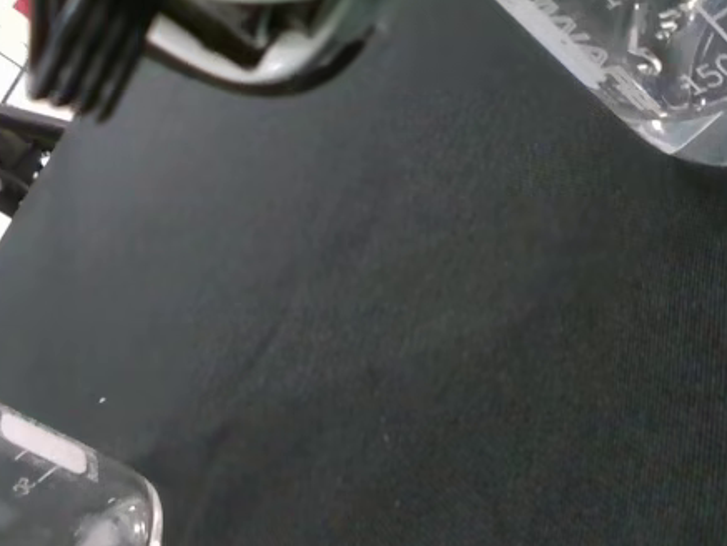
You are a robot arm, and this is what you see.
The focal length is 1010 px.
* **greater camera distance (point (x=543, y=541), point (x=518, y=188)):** Point (x=518, y=188).
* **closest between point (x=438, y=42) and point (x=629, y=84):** Point (x=629, y=84).
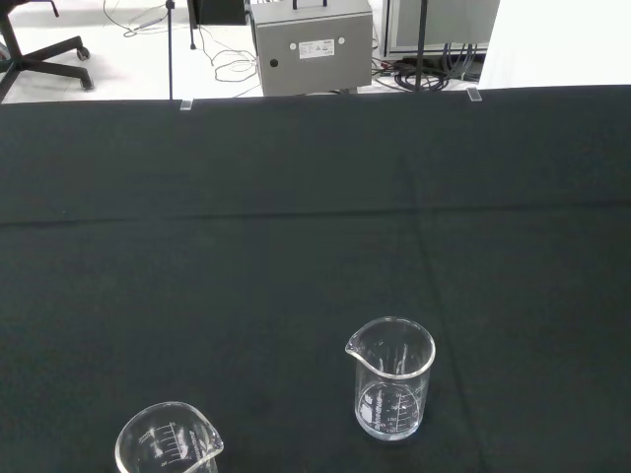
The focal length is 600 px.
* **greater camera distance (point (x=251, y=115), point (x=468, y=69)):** Point (x=468, y=69).
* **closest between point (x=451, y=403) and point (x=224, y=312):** Point (x=451, y=403).
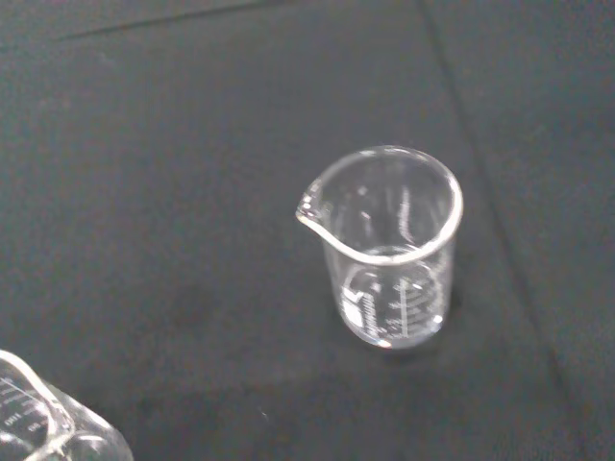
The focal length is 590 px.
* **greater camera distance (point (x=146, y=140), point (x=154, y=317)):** Point (x=146, y=140).
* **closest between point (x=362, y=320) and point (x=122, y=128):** Point (x=362, y=320).
